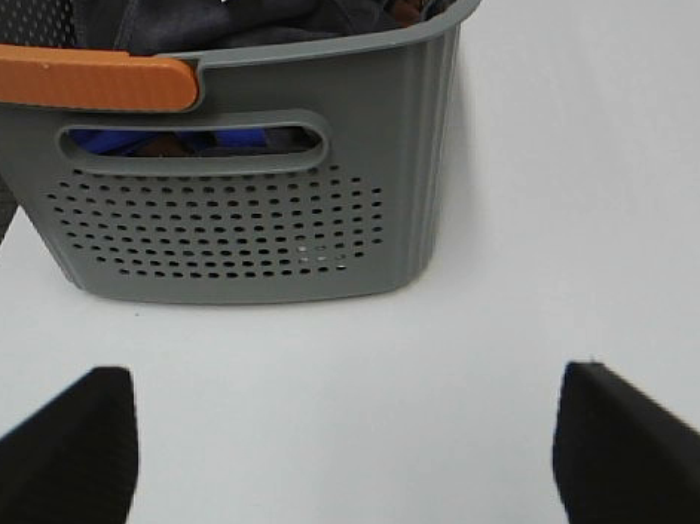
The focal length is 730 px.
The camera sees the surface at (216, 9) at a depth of 45 cm.
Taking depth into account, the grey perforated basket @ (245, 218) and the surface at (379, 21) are 20 cm apart.
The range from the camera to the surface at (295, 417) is 40 cm.
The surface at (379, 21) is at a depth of 49 cm.
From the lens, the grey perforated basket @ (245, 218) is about 37 cm away.
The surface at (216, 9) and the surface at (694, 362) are 35 cm apart.
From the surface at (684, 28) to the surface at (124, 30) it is 44 cm.
